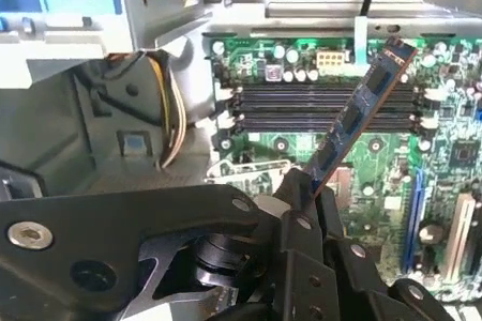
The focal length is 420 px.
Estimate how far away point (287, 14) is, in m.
0.303
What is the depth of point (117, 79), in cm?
32.1
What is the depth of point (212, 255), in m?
0.106
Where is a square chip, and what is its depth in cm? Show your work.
Position in the image: (465, 150)
Edge pixels: (451, 154), (478, 154)
Apparent span = 478 − 451 = 27 px
Physical span ≈ 2.2 cm
Distance = focal length × physical span ÷ apparent span = 420 × 2.2 ÷ 27 = 34.2 cm
